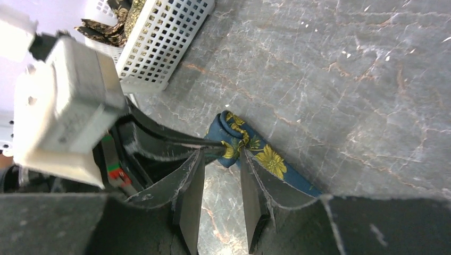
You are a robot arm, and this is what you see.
Q1. left/right distance from the fingertips to the white basket at <148, 58>
A1. Left by 11.4cm

Q2. What's the depth of the white basket at <148, 58> in this frame?
A2. 34.6cm

